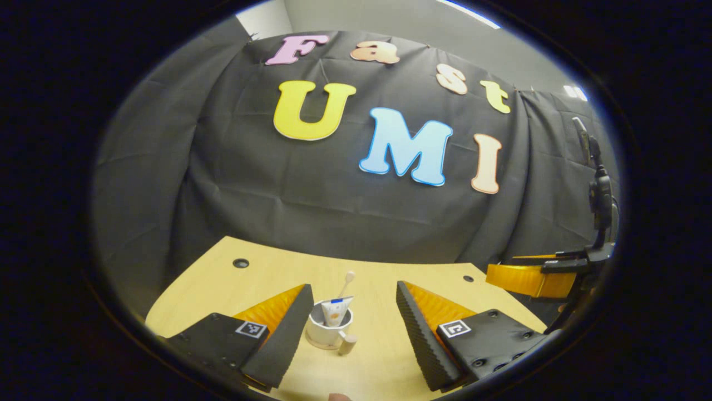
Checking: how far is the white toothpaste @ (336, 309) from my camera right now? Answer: ~23.7 cm
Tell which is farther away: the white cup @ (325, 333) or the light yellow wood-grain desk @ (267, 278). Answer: the light yellow wood-grain desk
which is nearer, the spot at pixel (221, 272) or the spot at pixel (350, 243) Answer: the spot at pixel (221, 272)
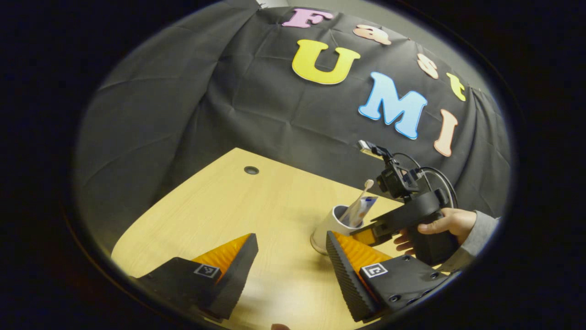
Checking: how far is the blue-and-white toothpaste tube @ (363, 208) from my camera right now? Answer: ~25.7 cm
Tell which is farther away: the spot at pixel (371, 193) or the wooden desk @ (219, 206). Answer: the spot at pixel (371, 193)
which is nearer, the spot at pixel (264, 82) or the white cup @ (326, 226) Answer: the white cup @ (326, 226)
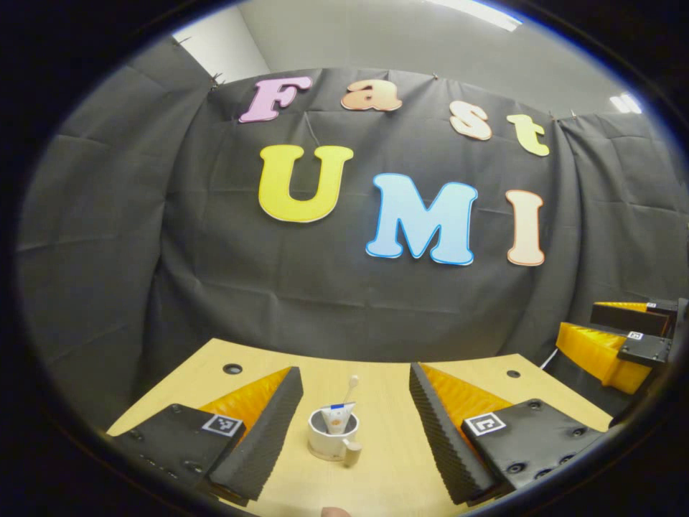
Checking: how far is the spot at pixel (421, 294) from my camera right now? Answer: ~77.8 cm
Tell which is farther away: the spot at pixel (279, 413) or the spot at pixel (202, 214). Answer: the spot at pixel (202, 214)
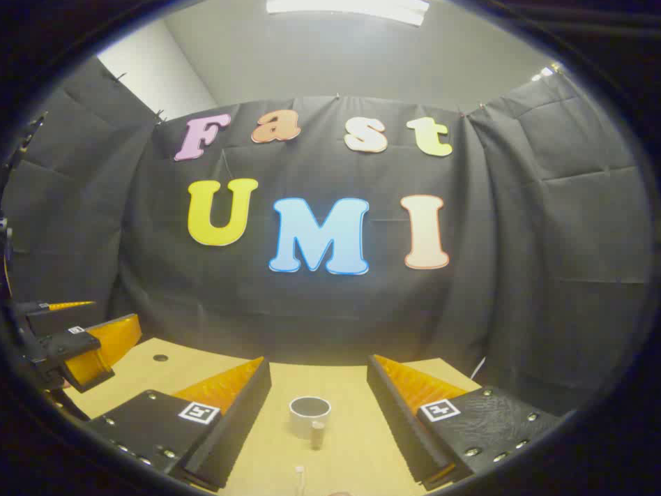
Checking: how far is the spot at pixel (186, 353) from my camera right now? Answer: ~56.4 cm
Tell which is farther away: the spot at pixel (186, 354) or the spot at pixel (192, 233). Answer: the spot at pixel (192, 233)
